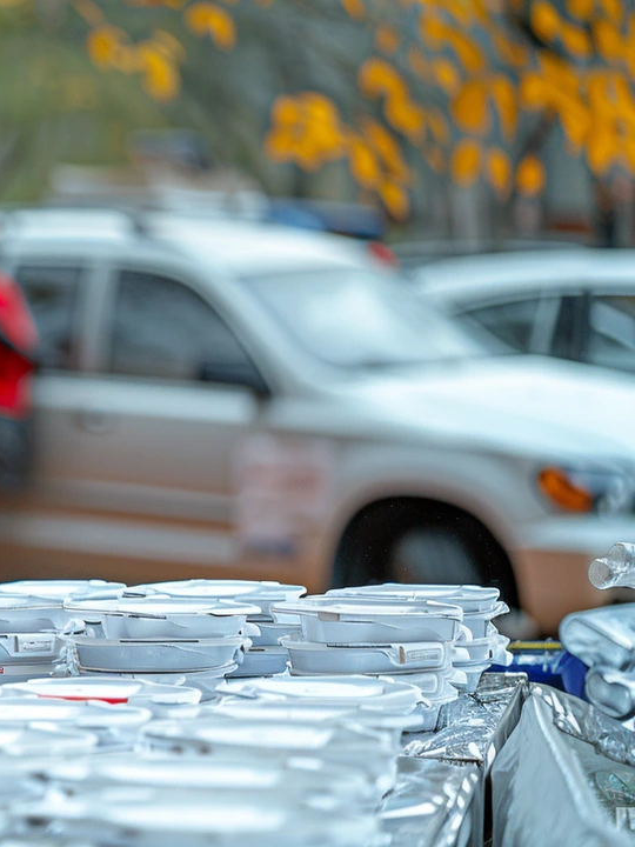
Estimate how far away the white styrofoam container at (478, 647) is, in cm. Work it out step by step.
Edges: (454, 643), (509, 643)
True size: about 9.6 cm
Apparent size = 509 - 454 = 55 px
Focal length: about 3140 px
Depth = focal length * true size / apparent size = 3140 * 9.6 / 55 = 548.1 cm
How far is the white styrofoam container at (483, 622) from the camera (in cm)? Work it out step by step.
Edges: (463, 626), (510, 610)
True size: about 8.8 cm
Apparent size = sqrt((510 - 463)^2 + (626 - 610)^2) = 50 px
Depth = focal length * true size / apparent size = 3140 * 8.8 / 50 = 552.6 cm
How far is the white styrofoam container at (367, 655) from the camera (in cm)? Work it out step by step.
Edges: (289, 655), (451, 661)
True size: about 25.7 cm
Apparent size = sqrt((451 - 289)^2 + (661 - 655)^2) = 162 px
Depth = focal length * true size / apparent size = 3140 * 25.7 / 162 = 498.1 cm
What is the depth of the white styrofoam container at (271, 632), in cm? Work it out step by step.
Edges: (247, 633), (300, 633)
True size: about 9.3 cm
Apparent size = 300 - 247 = 53 px
Depth = focal length * true size / apparent size = 3140 * 9.3 / 53 = 551.0 cm
